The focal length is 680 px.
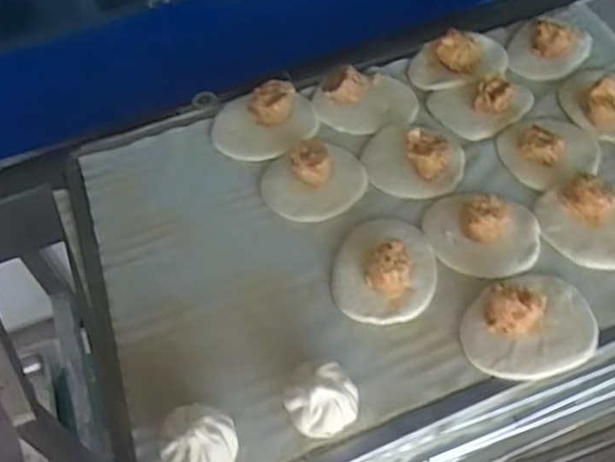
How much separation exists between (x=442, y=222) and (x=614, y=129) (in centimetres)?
20.7

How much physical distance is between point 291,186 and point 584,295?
279 mm

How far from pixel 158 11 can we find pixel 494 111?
0.594 metres

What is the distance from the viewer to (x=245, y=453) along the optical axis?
0.503 metres

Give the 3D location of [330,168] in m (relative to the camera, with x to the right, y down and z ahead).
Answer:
(0.022, -0.059, 0.646)

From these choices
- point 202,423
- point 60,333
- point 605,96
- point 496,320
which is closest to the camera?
point 202,423

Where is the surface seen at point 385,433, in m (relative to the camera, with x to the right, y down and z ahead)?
(0.058, 0.150, 0.504)

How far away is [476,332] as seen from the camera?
0.531 m

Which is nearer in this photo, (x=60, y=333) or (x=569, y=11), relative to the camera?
(x=569, y=11)

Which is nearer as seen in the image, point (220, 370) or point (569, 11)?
point (220, 370)

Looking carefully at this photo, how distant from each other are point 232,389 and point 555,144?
1.169 feet

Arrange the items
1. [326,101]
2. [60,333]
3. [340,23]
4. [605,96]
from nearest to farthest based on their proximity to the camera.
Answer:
[605,96] < [326,101] < [340,23] < [60,333]

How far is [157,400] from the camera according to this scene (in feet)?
1.758

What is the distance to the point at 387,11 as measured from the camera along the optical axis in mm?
1176

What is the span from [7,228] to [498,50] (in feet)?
2.066

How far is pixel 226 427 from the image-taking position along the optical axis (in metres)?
0.489

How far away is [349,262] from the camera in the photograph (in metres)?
0.587

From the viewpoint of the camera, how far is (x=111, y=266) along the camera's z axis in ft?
2.049

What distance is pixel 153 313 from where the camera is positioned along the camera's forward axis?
0.592 metres

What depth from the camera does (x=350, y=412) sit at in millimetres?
494

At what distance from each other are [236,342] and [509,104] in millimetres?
346

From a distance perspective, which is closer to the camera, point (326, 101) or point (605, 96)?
point (605, 96)

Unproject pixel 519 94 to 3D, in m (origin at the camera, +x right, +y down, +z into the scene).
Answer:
(0.210, -0.135, 0.662)
